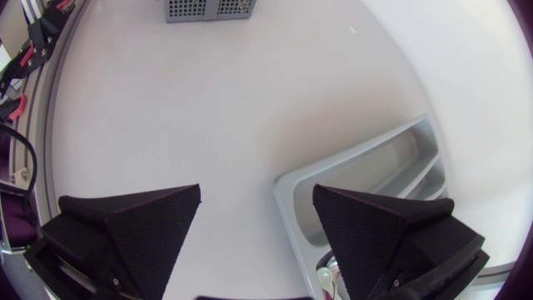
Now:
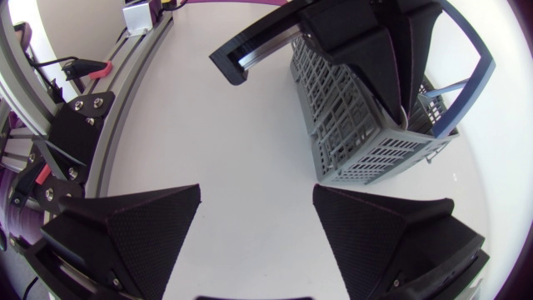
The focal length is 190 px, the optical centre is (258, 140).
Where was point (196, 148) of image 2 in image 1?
[122, 13]
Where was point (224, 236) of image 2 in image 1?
[133, 40]
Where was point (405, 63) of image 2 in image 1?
out of view
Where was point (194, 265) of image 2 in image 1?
[113, 60]
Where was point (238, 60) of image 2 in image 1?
out of view
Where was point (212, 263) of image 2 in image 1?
[124, 55]
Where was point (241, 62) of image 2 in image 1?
out of view
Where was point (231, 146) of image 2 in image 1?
[142, 7]
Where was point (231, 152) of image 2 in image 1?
[141, 9]
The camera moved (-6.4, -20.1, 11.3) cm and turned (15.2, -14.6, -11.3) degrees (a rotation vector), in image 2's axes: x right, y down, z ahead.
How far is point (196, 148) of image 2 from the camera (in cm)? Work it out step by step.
In image 1: (122, 13)
Lens distortion: too large to triangulate
Depth by eye ≈ 20.5 cm
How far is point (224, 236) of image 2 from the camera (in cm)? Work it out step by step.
In image 1: (133, 40)
Lens distortion: too large to triangulate
Depth by eye ≈ 16.2 cm
